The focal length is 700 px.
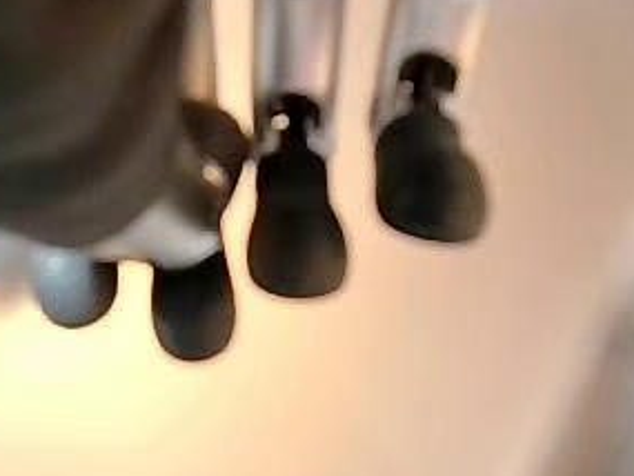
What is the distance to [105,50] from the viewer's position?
0.065 m

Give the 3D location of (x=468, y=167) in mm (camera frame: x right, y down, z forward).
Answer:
(28, -13, 144)

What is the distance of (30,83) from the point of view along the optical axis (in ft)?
0.199

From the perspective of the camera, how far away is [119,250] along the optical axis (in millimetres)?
89

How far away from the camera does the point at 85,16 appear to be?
61 millimetres

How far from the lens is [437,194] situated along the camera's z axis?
14.0 centimetres

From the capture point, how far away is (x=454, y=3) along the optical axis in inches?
5.21

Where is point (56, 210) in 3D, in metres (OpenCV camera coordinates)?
(-0.029, -0.003, 0.076)

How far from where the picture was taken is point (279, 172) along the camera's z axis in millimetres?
150

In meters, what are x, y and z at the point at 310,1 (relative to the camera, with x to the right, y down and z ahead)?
(-0.002, -0.042, 0.134)

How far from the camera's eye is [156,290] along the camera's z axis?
0.406 feet

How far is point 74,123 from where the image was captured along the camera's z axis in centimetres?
6.7
